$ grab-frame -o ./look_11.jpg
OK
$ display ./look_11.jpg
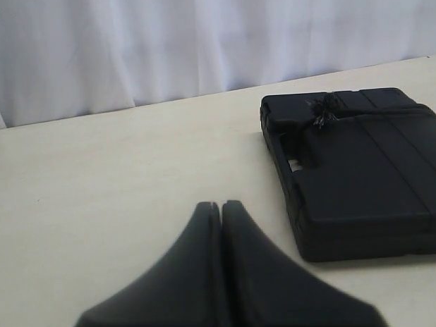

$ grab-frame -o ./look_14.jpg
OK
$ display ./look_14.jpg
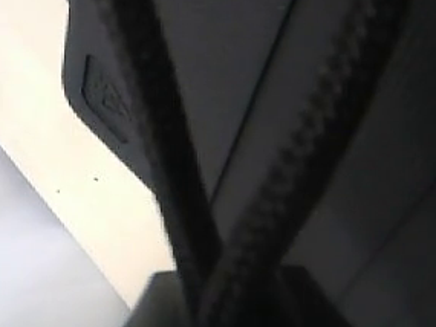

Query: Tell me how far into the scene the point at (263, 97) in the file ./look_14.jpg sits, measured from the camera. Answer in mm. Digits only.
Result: 149
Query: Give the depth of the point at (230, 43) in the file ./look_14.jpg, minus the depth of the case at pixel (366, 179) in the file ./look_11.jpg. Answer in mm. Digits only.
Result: -193
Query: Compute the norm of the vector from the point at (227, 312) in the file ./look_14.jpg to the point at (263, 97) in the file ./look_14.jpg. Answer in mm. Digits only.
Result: 56
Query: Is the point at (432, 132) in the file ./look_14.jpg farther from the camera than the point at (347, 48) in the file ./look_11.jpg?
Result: no
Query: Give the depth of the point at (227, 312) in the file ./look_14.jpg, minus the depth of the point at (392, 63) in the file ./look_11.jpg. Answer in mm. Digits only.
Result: -659
